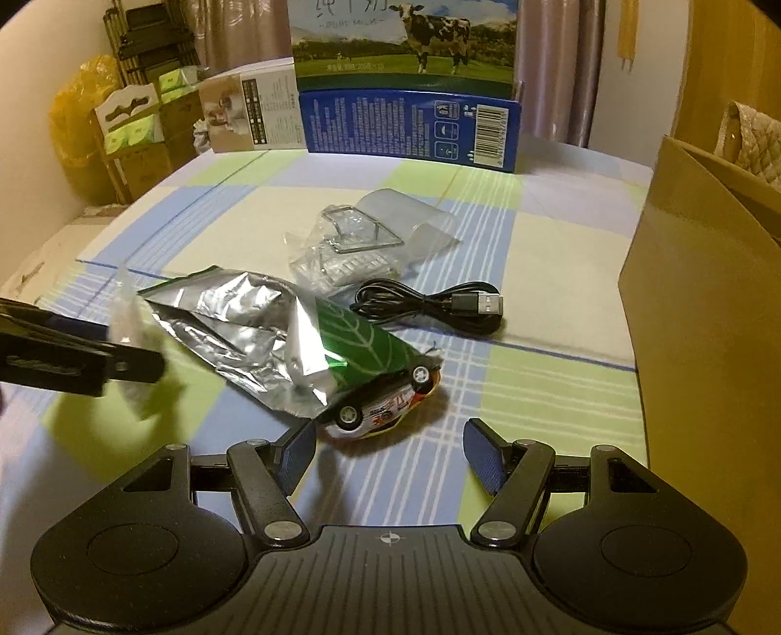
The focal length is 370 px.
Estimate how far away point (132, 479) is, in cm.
6.3
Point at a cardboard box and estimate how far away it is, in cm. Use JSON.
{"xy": [701, 276], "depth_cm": 12.3}
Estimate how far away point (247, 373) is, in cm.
18.6
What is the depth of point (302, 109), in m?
0.40
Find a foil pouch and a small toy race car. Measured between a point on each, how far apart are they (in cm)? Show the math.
Foil pouch: pixel (294, 349), depth ≈ 17.5 cm
Small toy race car: pixel (375, 406), depth ≈ 16.0 cm
Difference in the image plane ≈ 4.7 cm
Depth difference = 17.5 − 16.0 = 1.5 cm
Straight-line distance = √(difference in the image plane² + depth difference²) = √(4.7² + 1.5²) = 4.9 cm
